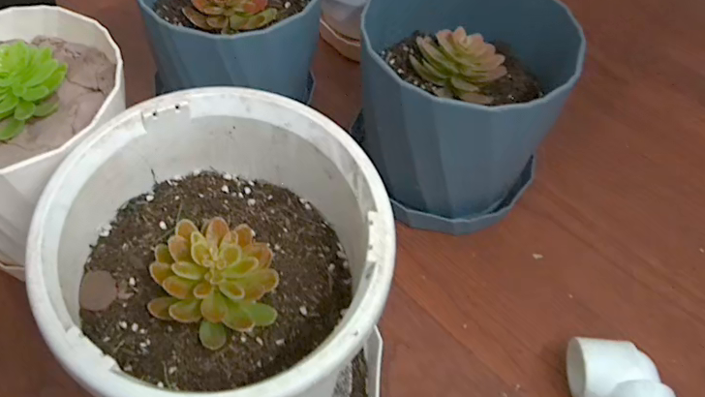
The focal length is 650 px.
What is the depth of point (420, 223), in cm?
45.5
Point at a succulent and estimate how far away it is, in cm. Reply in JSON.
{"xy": [211, 267], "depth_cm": 30.8}
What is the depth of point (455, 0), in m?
0.478
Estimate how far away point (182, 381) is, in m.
0.292
